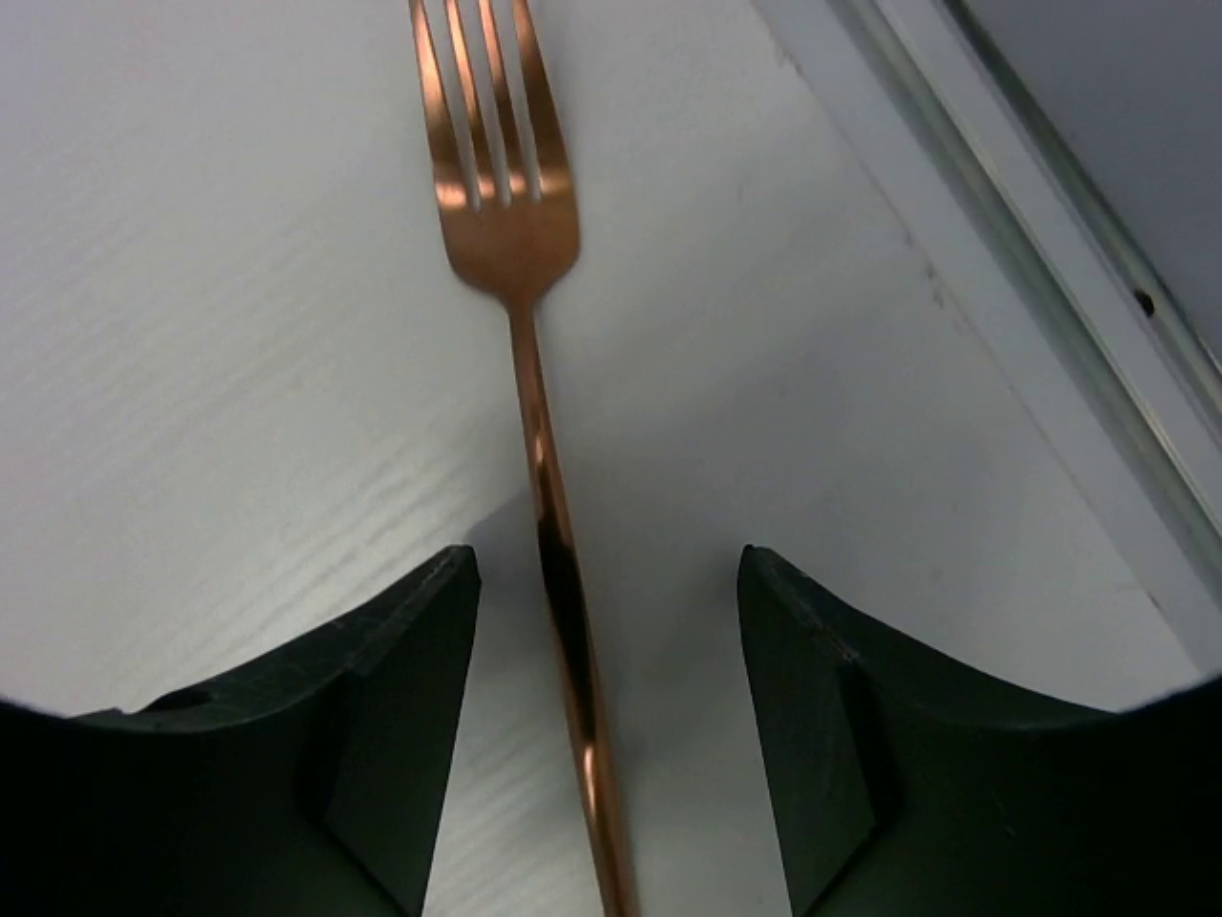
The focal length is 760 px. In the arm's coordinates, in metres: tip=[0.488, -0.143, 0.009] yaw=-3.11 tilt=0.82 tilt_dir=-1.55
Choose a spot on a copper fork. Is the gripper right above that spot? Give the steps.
Copper fork: at (501, 211)
Where the gripper would land: (604, 557)
Gap right in the image ≈ -0.019 m
Gap up in the image ≈ 0.068 m
Image right, in the arm's axes = (cos(yaw), sin(yaw)) = (cos(-3.11), sin(-3.11)) = (-1.000, -0.032)
Image up, in the arm's axes = (-sin(yaw), cos(yaw)) = (0.032, -1.000)
Move = gap right · image right + gap up · image up = -0.019 · (-1.000, -0.032) + 0.068 · (0.032, -1.000) = (0.021, -0.067) m
Target = tip + move = (0.488, -0.143) + (0.021, -0.067) = (0.509, -0.210) m
Distance to move = √(0.021² + (-0.067)²) = 0.070 m
Lined up (within 0.02 m)? 0.070 ≥ 0.02, so no
